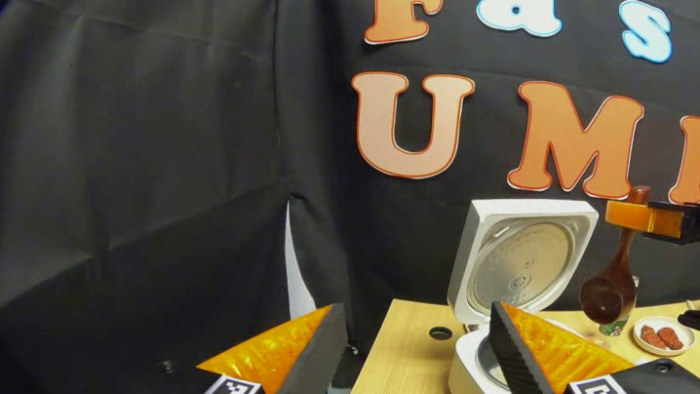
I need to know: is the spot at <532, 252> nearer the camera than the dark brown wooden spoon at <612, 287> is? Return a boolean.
false
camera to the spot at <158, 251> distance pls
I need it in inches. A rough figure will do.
I'd say 20 inches.
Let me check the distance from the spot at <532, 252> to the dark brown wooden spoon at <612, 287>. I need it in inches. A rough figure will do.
Close to 6 inches.
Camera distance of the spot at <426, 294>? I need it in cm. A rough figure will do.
I'd say 89 centimetres.
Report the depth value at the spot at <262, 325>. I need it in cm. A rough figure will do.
The spot at <262, 325> sits about 82 centimetres away.
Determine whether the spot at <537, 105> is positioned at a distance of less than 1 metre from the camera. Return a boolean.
true
